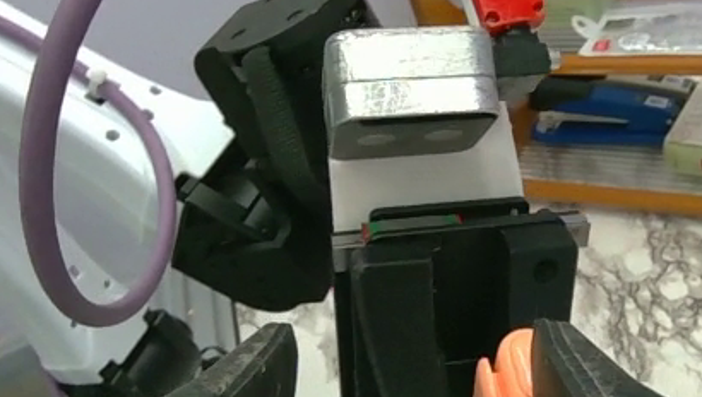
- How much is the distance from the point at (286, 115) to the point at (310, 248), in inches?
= 2.8
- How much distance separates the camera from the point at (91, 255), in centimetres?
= 46.2
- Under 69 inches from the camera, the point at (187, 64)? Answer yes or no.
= Yes
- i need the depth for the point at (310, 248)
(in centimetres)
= 31.9
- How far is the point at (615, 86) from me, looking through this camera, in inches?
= 27.6
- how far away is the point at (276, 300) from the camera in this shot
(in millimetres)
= 339
